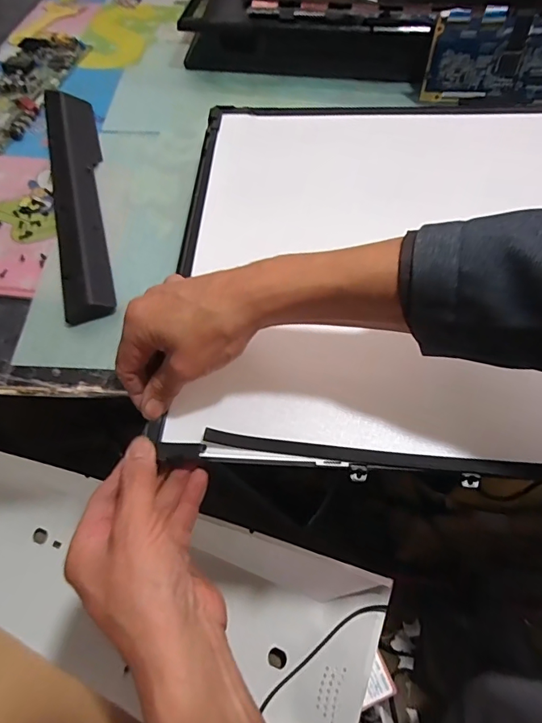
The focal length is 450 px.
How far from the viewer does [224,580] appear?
1.804 feet

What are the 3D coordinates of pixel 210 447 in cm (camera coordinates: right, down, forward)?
(-4.4, 6.0, 32.6)

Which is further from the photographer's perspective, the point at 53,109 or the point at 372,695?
the point at 53,109

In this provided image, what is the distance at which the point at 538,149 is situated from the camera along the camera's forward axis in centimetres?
53.1

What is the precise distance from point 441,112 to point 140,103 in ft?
1.281

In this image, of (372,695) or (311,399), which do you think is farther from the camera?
(372,695)

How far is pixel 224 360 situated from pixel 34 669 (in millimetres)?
260

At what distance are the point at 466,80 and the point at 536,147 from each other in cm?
13.1

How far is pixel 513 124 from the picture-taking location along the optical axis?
1.654ft

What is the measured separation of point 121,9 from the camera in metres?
0.731

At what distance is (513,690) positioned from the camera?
13.60 inches

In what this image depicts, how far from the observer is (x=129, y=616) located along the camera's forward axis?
240 mm

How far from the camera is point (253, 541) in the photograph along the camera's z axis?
0.517 m

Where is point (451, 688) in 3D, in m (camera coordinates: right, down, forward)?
(0.185, 0.334, 0.497)

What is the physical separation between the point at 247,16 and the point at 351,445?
0.597 meters

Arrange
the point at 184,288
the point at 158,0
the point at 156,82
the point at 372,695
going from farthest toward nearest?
the point at 158,0 → the point at 156,82 → the point at 372,695 → the point at 184,288

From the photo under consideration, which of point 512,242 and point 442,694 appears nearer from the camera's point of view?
point 512,242

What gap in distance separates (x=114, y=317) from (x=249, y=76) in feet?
1.446

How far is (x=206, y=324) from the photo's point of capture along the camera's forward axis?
0.934ft

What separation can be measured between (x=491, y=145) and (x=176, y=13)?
21.98 inches

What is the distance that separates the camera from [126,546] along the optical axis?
25.9cm

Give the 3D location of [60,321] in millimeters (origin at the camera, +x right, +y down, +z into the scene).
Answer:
(-195, -37, 410)

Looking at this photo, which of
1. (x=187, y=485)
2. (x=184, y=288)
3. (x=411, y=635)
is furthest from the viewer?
(x=411, y=635)
